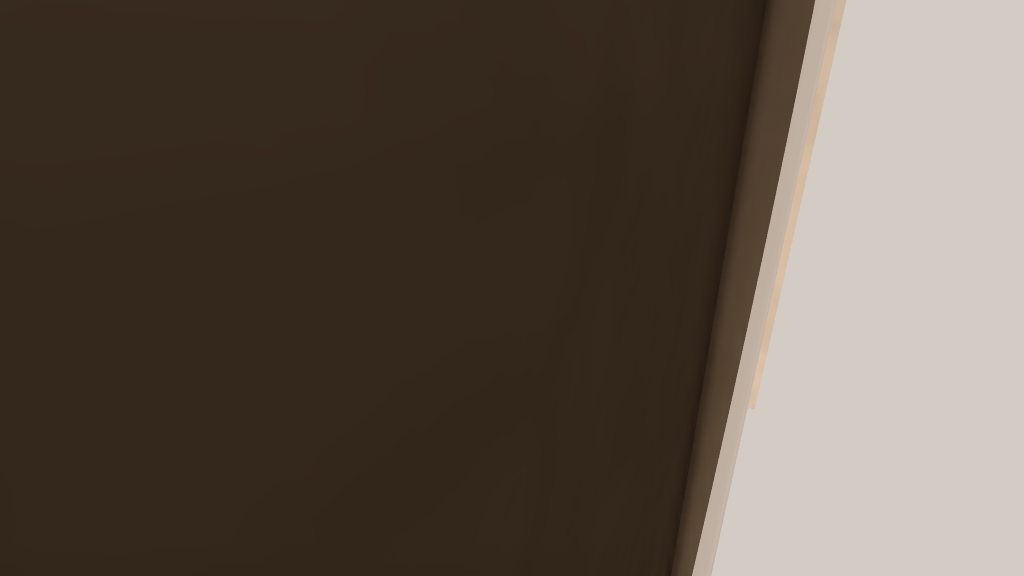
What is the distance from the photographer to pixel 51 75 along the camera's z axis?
0.11 metres

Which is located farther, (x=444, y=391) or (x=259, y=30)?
(x=444, y=391)

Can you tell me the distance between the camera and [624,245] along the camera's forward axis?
535 mm

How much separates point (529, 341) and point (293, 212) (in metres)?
0.22

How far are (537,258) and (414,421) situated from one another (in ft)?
0.48

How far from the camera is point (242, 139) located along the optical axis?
15.1 cm

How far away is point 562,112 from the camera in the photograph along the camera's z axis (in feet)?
1.12

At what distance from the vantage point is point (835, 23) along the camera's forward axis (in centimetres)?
280.9

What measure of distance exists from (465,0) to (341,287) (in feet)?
0.48

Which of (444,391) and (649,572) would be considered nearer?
(444,391)

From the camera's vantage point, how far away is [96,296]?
0.13 m

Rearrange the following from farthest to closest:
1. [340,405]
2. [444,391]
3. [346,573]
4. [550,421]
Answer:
[550,421] > [444,391] > [346,573] > [340,405]

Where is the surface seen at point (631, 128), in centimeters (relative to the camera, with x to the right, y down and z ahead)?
(11.7, -15.7, 47.9)

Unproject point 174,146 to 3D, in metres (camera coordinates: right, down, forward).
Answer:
(-0.093, -0.039, 0.135)

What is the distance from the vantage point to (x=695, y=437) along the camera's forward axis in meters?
1.79

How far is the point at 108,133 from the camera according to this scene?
0.12m

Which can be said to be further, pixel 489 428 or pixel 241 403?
pixel 489 428

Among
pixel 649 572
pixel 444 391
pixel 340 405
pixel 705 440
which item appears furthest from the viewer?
pixel 705 440

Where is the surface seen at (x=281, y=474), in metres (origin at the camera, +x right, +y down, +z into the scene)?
(-0.089, 0.072, 0.188)

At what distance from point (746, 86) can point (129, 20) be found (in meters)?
1.33

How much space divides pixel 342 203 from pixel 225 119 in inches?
2.00

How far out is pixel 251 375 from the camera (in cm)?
16.9

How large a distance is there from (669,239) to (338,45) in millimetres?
640
